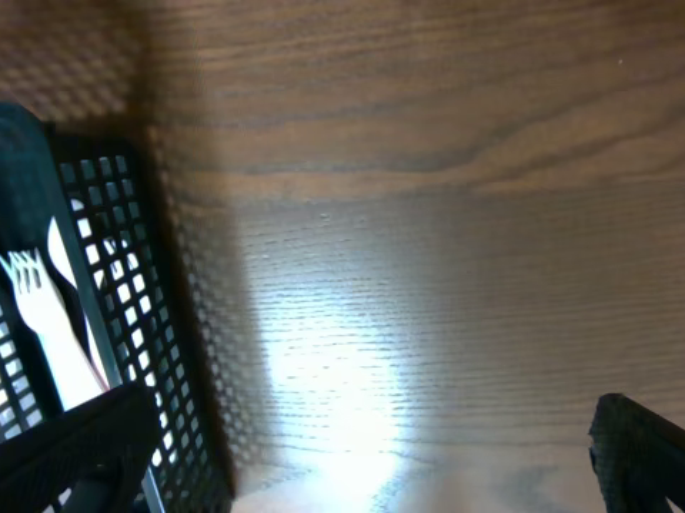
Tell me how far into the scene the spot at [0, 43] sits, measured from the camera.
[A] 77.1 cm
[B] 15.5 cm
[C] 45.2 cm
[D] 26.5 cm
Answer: D
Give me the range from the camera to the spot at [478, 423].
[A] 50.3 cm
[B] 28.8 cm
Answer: B
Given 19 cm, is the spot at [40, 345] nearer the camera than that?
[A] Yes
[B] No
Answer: B
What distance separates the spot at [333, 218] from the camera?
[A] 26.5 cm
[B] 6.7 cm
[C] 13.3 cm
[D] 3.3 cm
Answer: A
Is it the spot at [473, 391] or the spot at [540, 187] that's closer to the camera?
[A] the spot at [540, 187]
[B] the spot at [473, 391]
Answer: A
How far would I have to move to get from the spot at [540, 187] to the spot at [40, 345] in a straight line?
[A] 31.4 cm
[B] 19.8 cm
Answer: A
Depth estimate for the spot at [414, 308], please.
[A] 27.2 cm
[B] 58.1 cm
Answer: A
